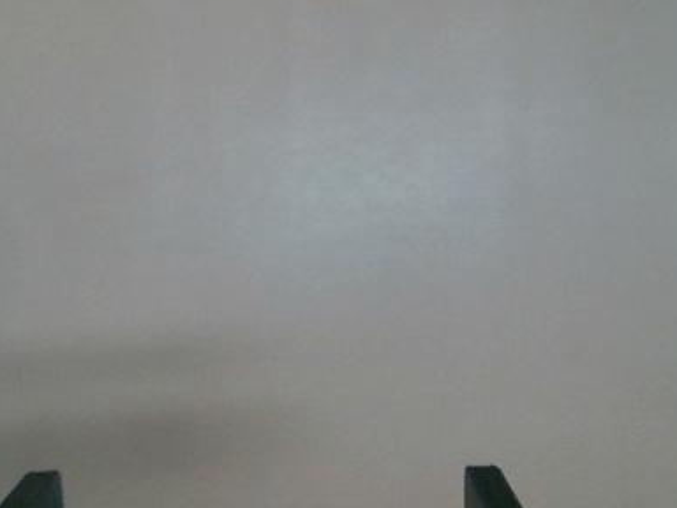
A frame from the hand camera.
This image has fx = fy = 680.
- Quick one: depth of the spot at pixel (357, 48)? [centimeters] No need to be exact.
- 61 centimeters
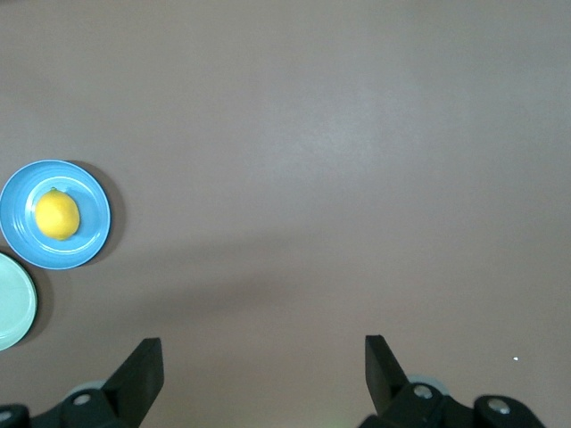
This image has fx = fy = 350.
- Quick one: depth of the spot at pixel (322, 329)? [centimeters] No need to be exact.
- 66 centimeters
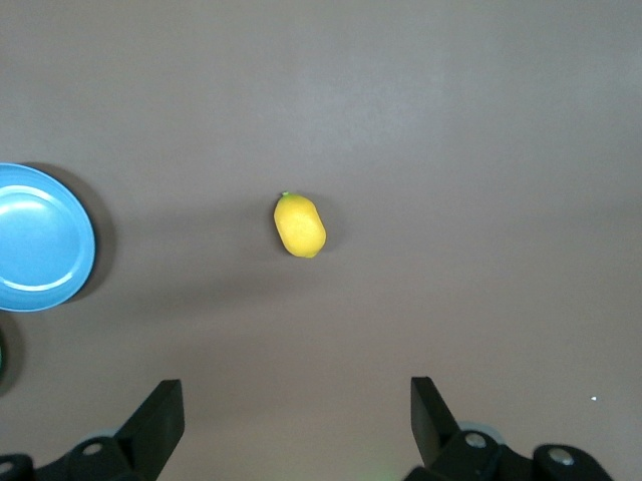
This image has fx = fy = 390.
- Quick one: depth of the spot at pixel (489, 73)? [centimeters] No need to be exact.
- 52 centimeters
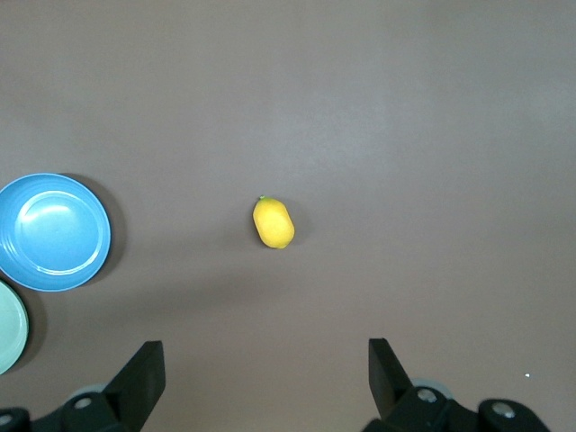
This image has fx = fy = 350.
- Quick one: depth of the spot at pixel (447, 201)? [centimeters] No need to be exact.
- 62 centimeters
